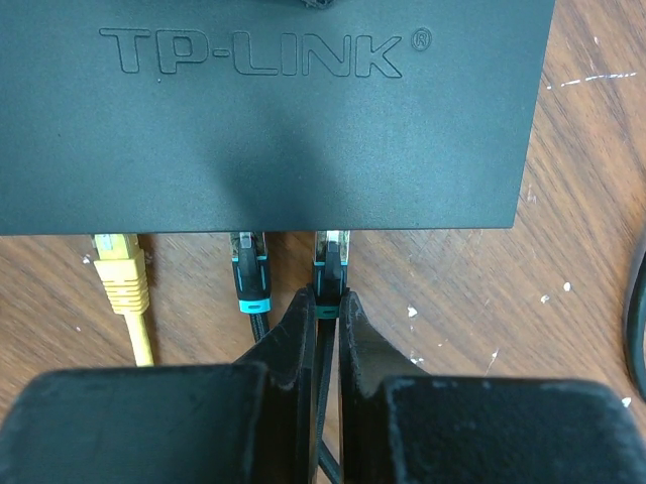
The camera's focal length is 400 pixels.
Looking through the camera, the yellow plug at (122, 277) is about 0.13 m away.
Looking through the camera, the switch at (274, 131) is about 0.11 m away.
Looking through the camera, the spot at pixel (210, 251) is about 0.15 m away.
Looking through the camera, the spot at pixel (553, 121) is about 0.14 m away.
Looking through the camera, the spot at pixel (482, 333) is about 0.17 m away.
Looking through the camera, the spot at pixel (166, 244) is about 0.14 m away.
